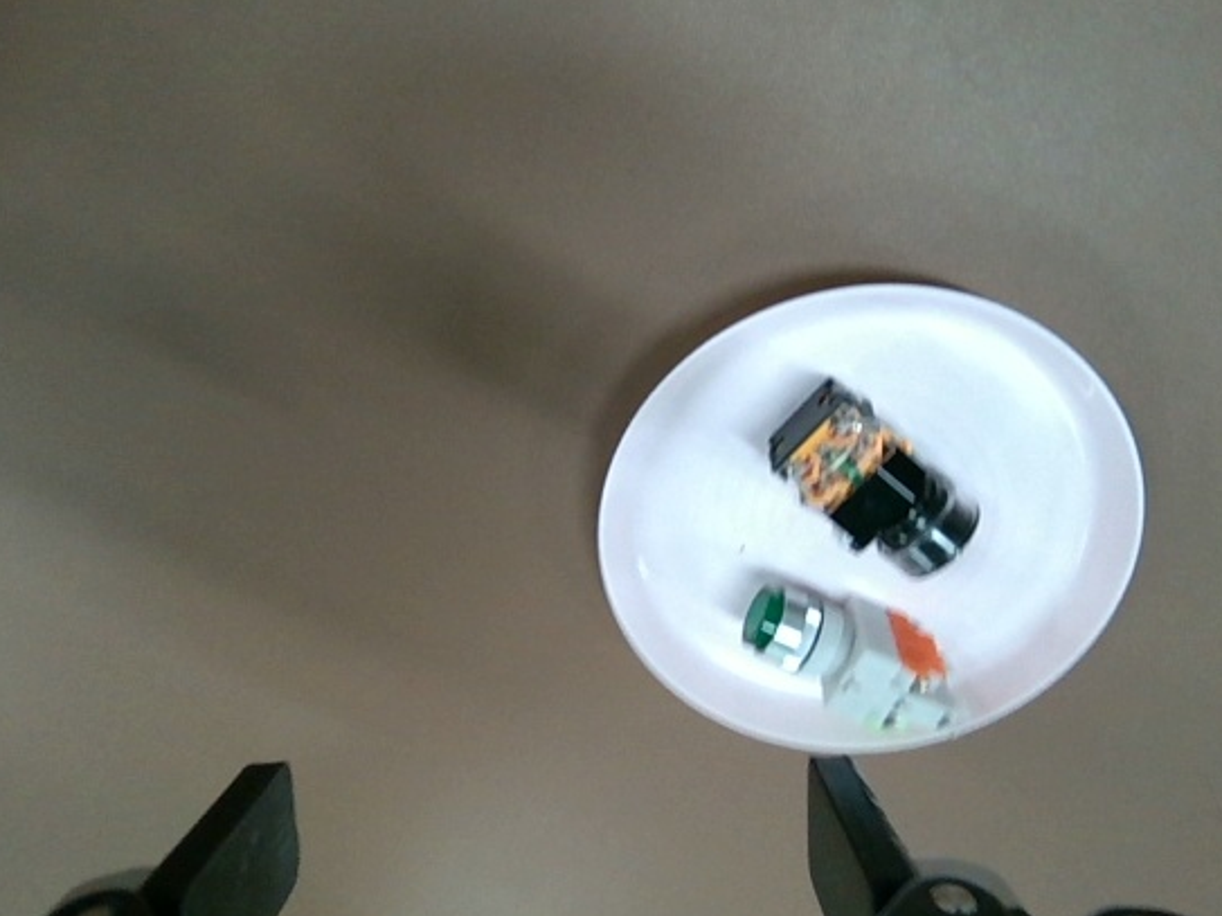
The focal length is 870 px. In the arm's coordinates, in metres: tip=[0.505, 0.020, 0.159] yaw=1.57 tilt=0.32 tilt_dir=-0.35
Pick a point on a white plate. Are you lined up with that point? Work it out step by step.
White plate: at (995, 399)
Spot straight below the gripper: (620, 457)
Error right in the image ≈ 0.123 m
Error up in the image ≈ 0.022 m
Image right, in the arm's axes = (cos(yaw), sin(yaw)) = (cos(1.57), sin(1.57)) = (0.001, 1.000)
Image up, in the arm's axes = (-sin(yaw), cos(yaw)) = (-1.000, 0.001)
Move = error right · image right + error up · image up = 0.123 · (0.001, 1.000) + 0.022 · (-1.000, 0.001) = (-0.022, 0.123) m
Goal = tip + move = (0.505, 0.020) + (-0.022, 0.123) = (0.483, 0.143) m
Distance to move = √((-0.022)² + 0.123²) = 0.125 m
Lined up (within 0.02 m)? 0.125 ≥ 0.02, so no
